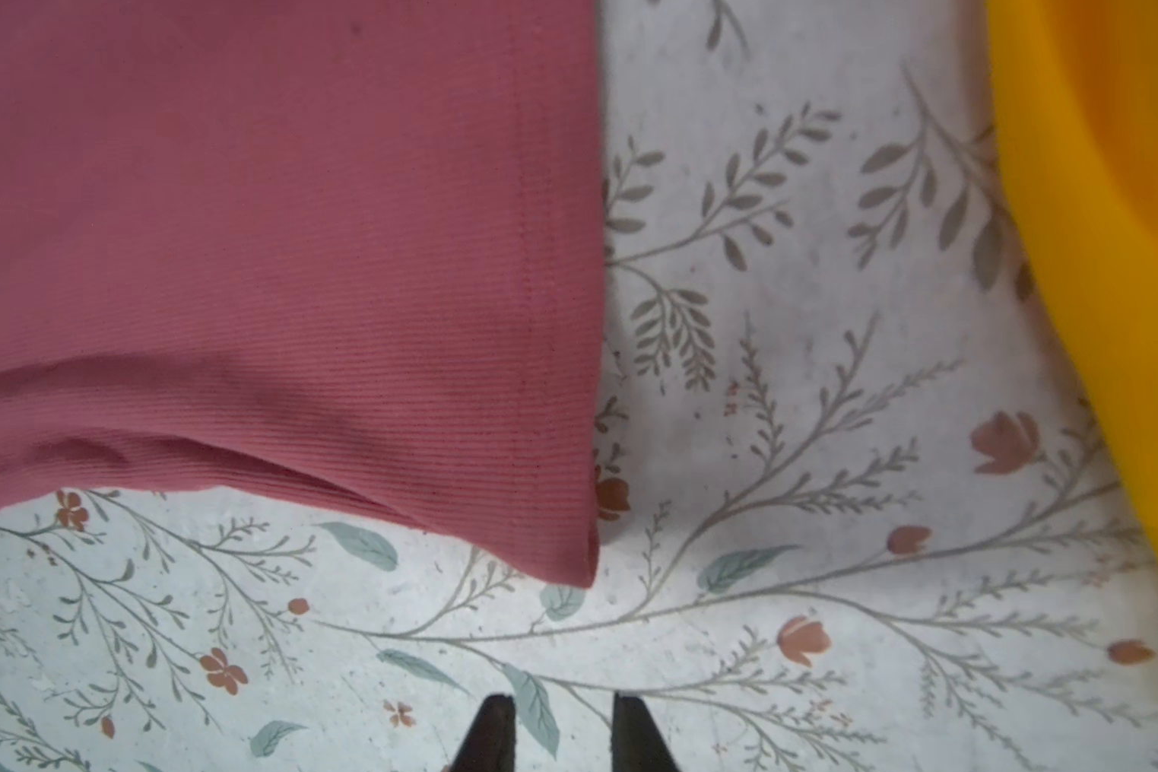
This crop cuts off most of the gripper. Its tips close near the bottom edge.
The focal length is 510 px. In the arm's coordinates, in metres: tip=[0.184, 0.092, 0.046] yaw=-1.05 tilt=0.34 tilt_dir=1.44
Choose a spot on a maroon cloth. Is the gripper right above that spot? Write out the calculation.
Maroon cloth: pixel (222, 230)
Spot straight below the gripper: (607, 606)
Error right in the picture ≈ -0.087 m
Error up in the picture ≈ 0.086 m
Picture right, in the arm's axes = (cos(yaw), sin(yaw)) = (cos(-1.05), sin(-1.05)) = (0.498, -0.867)
Picture up, in the arm's axes = (-sin(yaw), cos(yaw)) = (0.867, 0.498)
Move = error right × picture right + error up × picture up = -0.087 × (0.498, -0.867) + 0.086 × (0.867, 0.498) = (0.031, 0.118) m
Target = tip + move = (0.184, 0.092) + (0.031, 0.118) = (0.215, 0.210) m
Length of the move = √(0.031² + 0.118²) = 0.122 m
Lined up (within 0.02 m)? 0.122 ≥ 0.02, so no
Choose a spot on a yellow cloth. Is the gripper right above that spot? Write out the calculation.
Yellow cloth: pixel (1144, 84)
Spot straight below the gripper: (607, 606)
Error right in the picture ≈ 0.077 m
Error up in the picture ≈ 0.101 m
Picture right, in the arm's axes = (cos(yaw), sin(yaw)) = (cos(-1.05), sin(-1.05)) = (0.498, -0.867)
Picture up, in the arm's axes = (-sin(yaw), cos(yaw)) = (0.867, 0.498)
Move = error right × picture right + error up × picture up = 0.077 × (0.498, -0.867) + 0.101 × (0.867, 0.498) = (0.126, -0.016) m
Target = tip + move = (0.184, 0.092) + (0.126, -0.016) = (0.310, 0.076) m
Length of the move = √(0.126² + (-0.016)²) = 0.127 m
Lined up (within 0.02 m)? 0.127 ≥ 0.02, so no
